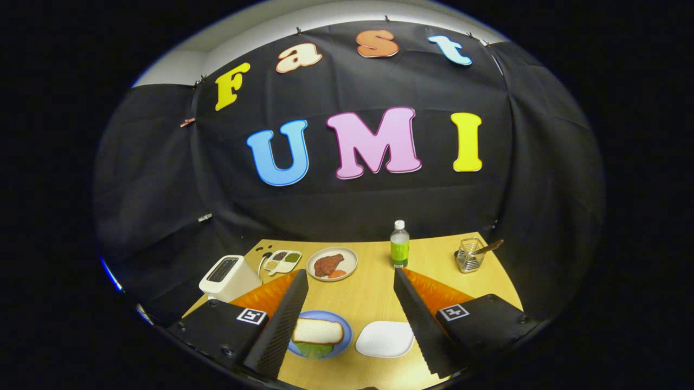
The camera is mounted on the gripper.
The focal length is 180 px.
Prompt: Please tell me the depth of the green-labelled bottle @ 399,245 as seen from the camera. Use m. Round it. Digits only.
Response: 0.53

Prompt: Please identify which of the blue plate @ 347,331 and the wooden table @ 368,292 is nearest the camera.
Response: blue plate

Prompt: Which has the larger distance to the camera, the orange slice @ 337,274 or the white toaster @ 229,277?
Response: orange slice

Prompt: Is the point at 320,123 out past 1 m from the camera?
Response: No.

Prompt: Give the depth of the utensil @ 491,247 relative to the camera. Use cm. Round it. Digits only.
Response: 38

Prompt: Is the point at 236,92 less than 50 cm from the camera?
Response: No.

